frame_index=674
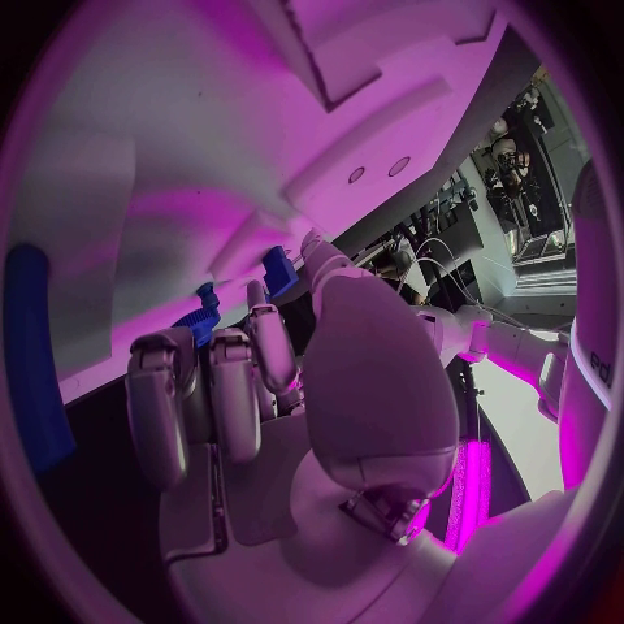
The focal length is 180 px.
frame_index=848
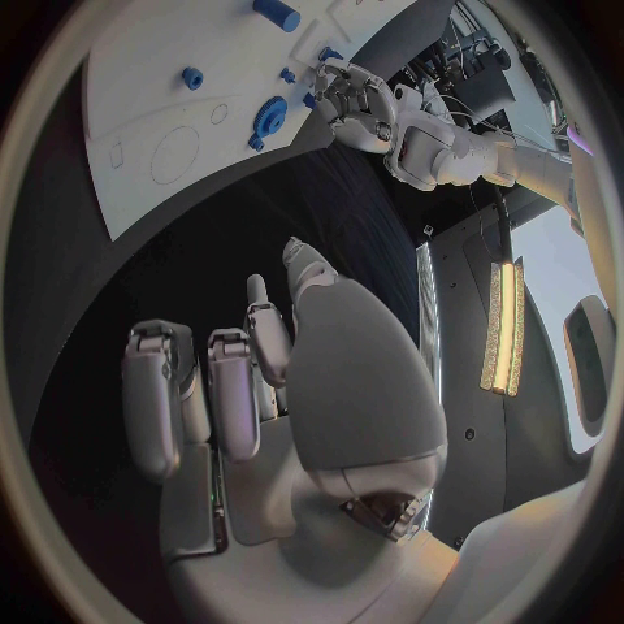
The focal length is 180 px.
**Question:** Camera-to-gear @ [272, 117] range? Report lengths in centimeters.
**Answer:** Its depth is about 19.8 centimetres.

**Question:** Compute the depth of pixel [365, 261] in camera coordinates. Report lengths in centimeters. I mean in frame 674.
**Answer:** That's 150.2 centimetres.

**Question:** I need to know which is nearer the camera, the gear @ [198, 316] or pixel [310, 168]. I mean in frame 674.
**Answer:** That's pixel [310, 168].

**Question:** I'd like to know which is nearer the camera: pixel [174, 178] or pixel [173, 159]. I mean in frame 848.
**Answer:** Closer: pixel [173, 159]

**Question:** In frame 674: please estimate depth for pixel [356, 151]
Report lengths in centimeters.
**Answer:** Somewhere near 7.5 centimetres.

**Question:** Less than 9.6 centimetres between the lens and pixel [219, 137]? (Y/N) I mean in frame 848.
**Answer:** N.

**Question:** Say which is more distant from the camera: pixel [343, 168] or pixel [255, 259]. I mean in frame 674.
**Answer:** Pixel [255, 259] sits farther back.

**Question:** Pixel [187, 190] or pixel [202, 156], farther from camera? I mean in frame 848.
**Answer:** Pixel [187, 190], I'd say.

